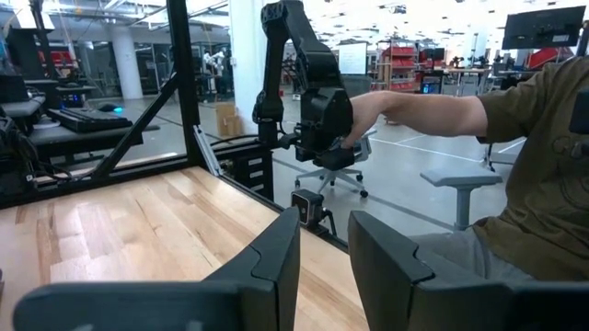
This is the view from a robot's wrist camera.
| distance from the surface at x=332, y=279 to the surface at x=47, y=147 | 87.9 centimetres |
| the surface at x=304, y=265 distance from the surface at x=85, y=268 | 29.2 centimetres |
| closest to lens, the surface at x=332, y=279 or the surface at x=323, y=310 | the surface at x=323, y=310 |
| the surface at x=85, y=268 observed depth | 39.3 centimetres |
| depth offset the surface at x=203, y=77 relative to the surface at x=47, y=147 | 357.2 centimetres |
| closest between the surface at x=304, y=265 and the surface at x=458, y=31 | the surface at x=304, y=265 |
